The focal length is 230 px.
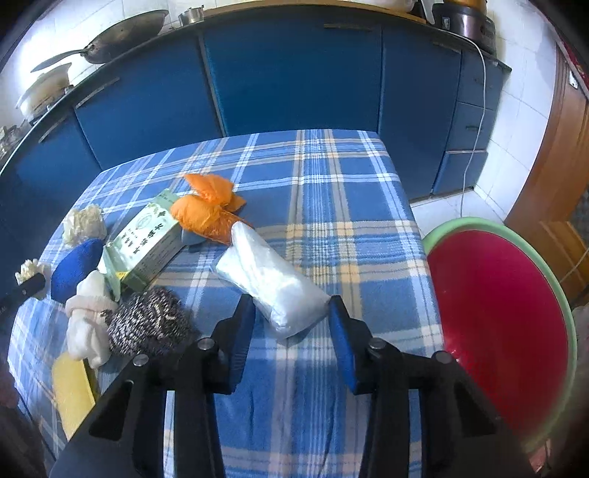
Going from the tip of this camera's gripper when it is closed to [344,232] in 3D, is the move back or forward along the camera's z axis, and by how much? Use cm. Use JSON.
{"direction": "forward", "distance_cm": 3.4}

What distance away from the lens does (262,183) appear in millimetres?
216

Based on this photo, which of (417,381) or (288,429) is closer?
(417,381)

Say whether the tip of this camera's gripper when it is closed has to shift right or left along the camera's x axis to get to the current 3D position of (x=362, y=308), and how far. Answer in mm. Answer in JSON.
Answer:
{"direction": "right", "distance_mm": 40}

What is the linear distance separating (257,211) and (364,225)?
89mm

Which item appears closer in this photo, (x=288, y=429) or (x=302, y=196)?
(x=288, y=429)

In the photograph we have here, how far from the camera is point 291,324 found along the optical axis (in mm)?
107

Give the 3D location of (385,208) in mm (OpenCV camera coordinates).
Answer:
(78, -29, 175)

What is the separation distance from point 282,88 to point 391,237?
1.630 ft

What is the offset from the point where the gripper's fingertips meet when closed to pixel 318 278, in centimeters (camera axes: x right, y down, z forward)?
(1.6, -1.4, 1.3)

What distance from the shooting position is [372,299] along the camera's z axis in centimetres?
12.7

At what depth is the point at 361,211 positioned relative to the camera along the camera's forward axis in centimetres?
17.6

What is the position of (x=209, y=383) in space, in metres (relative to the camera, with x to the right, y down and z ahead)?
(-0.027, 0.046, 0.061)

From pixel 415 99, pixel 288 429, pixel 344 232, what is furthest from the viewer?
pixel 415 99

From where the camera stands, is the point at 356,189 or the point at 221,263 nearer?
the point at 221,263

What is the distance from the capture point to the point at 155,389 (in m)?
0.056

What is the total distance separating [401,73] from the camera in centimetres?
47.1

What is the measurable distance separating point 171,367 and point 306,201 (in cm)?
16.0

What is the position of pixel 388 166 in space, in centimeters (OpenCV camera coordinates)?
(10.2, -8.1, 21.4)

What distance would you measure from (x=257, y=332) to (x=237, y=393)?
39 millimetres

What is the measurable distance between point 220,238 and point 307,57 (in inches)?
20.78

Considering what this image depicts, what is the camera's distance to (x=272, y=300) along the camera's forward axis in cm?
10.9

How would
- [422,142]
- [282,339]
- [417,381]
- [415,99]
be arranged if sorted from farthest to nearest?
[422,142], [415,99], [282,339], [417,381]

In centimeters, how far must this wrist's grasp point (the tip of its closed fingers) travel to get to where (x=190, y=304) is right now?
7.1

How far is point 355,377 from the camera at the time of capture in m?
0.063

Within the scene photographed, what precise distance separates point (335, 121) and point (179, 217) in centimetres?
57.8

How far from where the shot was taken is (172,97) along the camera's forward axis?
399 mm
